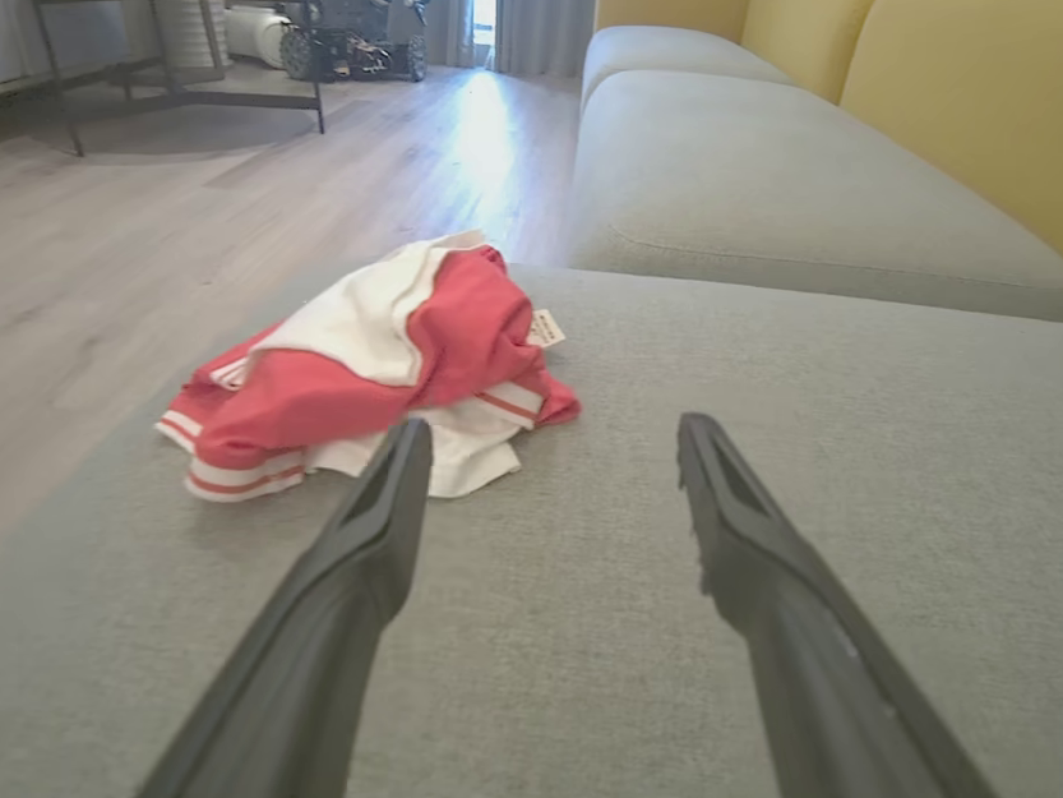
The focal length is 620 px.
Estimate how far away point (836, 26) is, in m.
1.561
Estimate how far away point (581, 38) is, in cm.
345.8
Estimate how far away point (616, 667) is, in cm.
21.3
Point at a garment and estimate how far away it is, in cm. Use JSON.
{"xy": [401, 345], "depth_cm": 27.0}
